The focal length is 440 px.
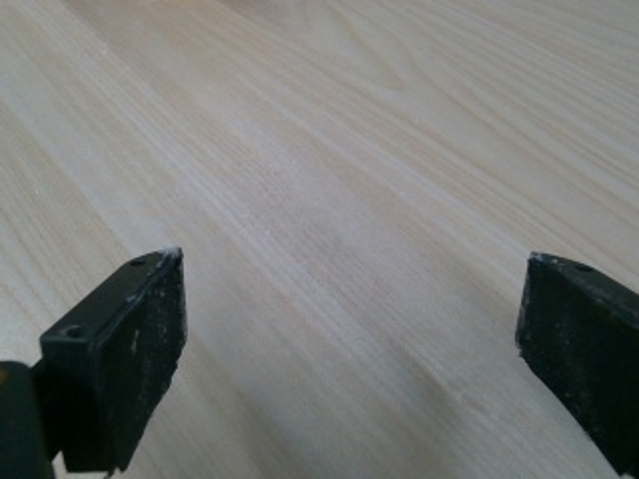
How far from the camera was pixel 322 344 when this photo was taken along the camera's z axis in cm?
12.7

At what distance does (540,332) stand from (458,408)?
0.142ft

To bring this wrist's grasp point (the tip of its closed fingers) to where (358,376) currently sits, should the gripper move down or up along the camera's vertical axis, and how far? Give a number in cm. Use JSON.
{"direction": "down", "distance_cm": 3.2}

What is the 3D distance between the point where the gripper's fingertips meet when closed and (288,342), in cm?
3.1

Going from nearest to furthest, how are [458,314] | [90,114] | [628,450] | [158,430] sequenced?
[628,450], [158,430], [458,314], [90,114]

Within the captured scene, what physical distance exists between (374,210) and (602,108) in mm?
119

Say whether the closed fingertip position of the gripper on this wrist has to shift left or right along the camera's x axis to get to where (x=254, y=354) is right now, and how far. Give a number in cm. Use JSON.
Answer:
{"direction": "left", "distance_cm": 2.5}

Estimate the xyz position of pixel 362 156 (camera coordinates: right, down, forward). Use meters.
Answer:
(0.016, -0.031, 0.166)

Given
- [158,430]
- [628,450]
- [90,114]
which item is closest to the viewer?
[628,450]

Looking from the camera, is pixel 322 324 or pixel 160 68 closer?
pixel 322 324

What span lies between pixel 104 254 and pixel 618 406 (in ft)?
0.443

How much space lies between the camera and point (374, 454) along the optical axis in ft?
0.371

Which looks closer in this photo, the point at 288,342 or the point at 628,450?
the point at 628,450

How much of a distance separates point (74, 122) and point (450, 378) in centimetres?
16.1

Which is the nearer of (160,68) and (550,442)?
(550,442)

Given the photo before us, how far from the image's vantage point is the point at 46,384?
62 mm

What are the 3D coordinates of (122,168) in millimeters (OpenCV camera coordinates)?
(-71, -25, 154)

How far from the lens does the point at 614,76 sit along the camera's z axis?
20.2 centimetres

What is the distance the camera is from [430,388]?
12.3cm

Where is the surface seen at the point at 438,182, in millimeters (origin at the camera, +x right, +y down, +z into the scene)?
(44, -21, 162)

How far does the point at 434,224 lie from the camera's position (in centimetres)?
15.2

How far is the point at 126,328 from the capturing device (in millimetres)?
68

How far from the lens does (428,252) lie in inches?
5.75

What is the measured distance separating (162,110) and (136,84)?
20 millimetres

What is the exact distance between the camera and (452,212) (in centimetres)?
15.5

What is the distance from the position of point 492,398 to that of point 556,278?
0.054 m

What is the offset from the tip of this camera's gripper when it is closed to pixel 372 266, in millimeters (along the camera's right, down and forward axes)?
(11, 2, 29)
